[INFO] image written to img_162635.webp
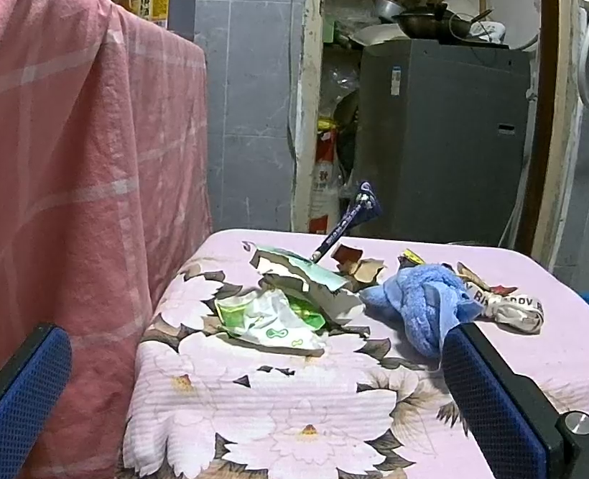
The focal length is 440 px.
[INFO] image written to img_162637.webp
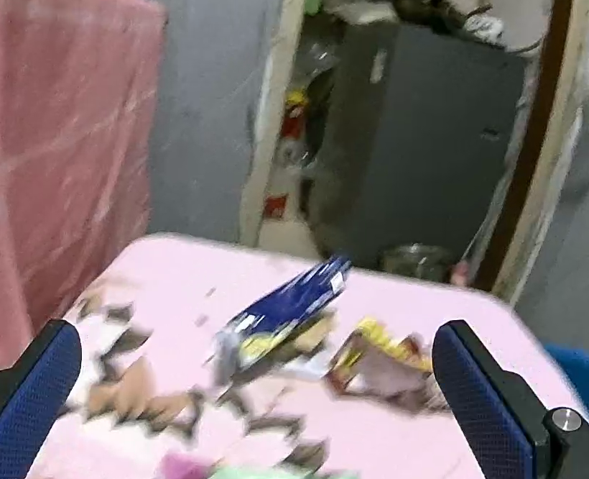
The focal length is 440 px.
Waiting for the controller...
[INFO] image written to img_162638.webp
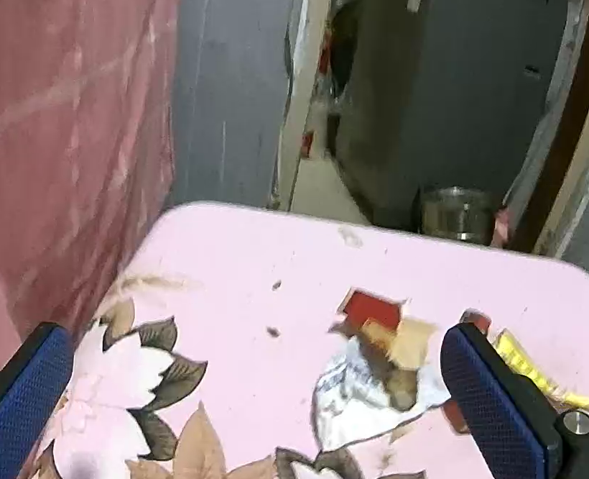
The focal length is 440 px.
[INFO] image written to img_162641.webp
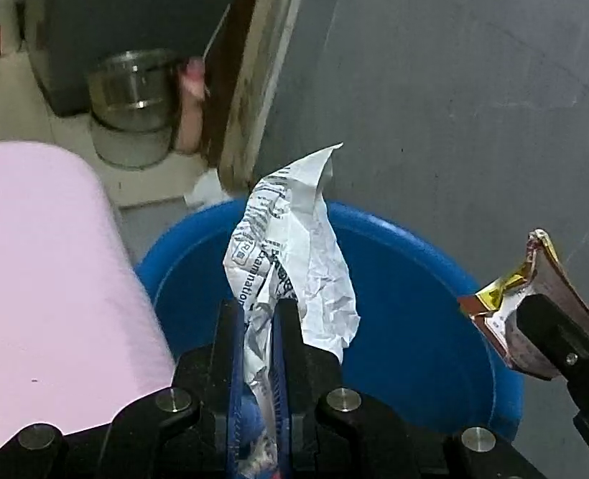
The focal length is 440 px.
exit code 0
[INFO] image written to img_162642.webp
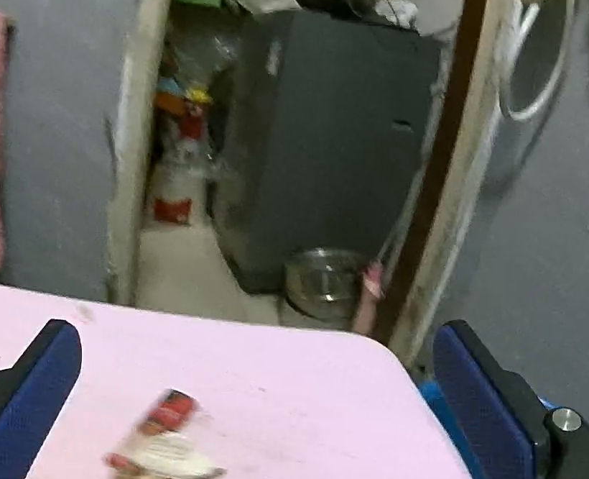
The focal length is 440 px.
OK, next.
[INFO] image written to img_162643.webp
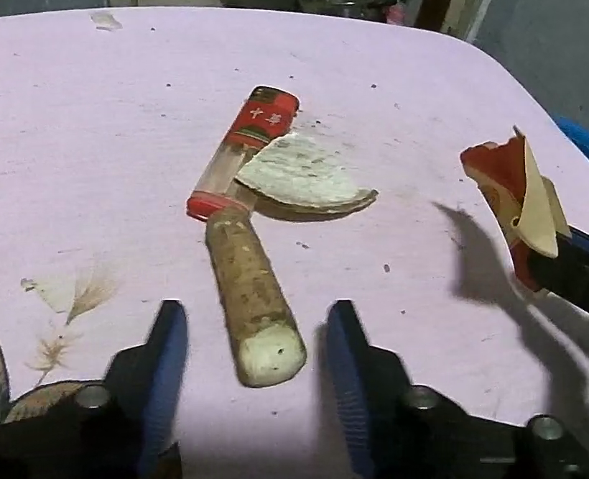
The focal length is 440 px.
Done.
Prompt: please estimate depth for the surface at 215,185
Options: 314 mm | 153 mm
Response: 153 mm

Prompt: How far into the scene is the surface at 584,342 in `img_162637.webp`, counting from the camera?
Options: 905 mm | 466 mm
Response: 905 mm

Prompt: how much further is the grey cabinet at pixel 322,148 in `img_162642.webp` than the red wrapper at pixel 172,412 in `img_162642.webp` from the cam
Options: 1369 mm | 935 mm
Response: 935 mm

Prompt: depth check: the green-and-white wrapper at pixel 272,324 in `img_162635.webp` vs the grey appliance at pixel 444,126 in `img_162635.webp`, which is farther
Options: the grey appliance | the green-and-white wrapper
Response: the grey appliance

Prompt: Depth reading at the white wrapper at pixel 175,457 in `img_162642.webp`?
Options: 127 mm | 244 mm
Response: 244 mm

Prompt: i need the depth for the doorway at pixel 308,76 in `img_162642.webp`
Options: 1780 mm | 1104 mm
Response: 1104 mm

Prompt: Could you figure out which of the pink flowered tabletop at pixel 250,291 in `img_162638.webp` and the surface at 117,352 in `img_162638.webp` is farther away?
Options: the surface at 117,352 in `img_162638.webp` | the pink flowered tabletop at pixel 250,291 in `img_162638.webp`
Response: the pink flowered tabletop at pixel 250,291 in `img_162638.webp`

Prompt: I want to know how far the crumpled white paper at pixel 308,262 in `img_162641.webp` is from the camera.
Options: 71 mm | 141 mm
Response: 141 mm

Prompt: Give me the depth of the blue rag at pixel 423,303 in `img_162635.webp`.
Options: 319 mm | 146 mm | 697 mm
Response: 319 mm

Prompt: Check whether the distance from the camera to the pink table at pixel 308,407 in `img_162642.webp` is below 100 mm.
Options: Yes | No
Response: No

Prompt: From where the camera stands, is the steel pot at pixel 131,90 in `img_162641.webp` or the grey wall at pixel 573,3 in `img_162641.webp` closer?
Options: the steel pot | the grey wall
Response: the grey wall

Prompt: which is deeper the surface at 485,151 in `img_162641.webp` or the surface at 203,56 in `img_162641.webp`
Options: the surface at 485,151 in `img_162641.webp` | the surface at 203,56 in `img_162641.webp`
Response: the surface at 203,56 in `img_162641.webp`

